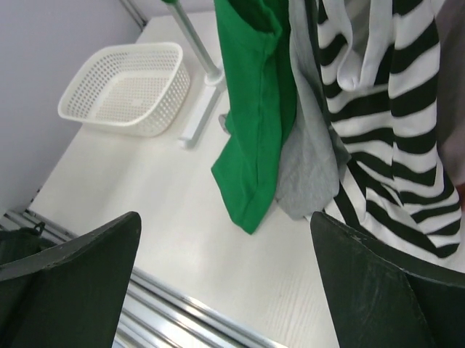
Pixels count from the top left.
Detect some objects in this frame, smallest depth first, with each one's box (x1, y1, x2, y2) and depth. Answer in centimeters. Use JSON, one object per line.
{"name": "black white striped garment", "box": [318, 0, 461, 263], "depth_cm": 20.3}
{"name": "green garment", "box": [211, 0, 296, 233], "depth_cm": 28.6}
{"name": "gray garment", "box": [275, 0, 350, 219], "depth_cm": 42.4}
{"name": "gray garment", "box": [219, 112, 230, 135], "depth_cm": 60.3}
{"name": "white clothes rack", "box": [167, 0, 226, 149], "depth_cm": 63.6}
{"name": "white plastic basket", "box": [58, 43, 190, 136], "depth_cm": 78.3}

